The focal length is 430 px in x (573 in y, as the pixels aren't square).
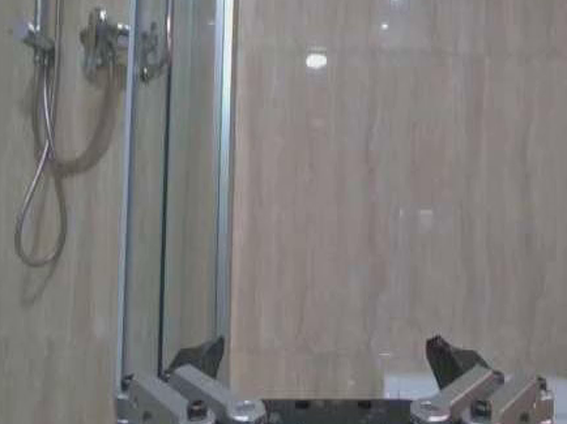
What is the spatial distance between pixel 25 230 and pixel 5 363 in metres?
0.24

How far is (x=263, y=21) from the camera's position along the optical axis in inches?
42.57

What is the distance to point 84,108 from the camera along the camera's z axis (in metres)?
1.05

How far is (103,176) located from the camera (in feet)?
3.45

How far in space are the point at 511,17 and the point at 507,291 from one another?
517mm

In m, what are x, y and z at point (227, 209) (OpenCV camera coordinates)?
(-0.132, -0.002, 1.022)

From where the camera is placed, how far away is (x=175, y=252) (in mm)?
718

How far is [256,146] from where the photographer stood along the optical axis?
1.05 metres

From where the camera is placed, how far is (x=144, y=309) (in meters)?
0.64

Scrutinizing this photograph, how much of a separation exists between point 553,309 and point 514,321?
9.6 centimetres

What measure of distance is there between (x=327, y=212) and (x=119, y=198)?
49.9 cm

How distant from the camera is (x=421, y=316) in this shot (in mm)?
1009

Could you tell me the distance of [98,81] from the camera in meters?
1.06

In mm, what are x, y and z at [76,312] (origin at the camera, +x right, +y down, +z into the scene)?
(-483, 178, 1021)

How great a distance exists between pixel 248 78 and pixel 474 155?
1.897 feet

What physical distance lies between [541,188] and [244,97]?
0.75 meters

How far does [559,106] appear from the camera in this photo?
1021 mm

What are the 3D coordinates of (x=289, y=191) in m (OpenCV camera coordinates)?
(0.013, -0.036, 1.043)
